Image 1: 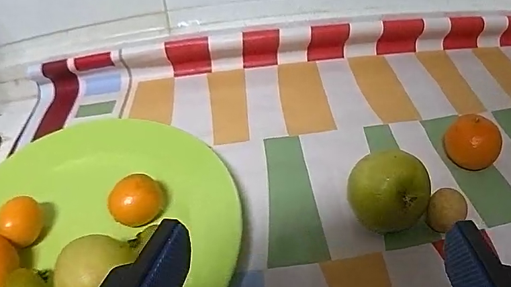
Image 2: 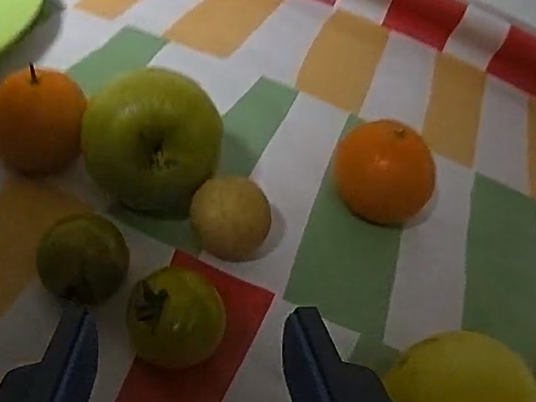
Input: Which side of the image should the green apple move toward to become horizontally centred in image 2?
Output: right
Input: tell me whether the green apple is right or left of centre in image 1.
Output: right
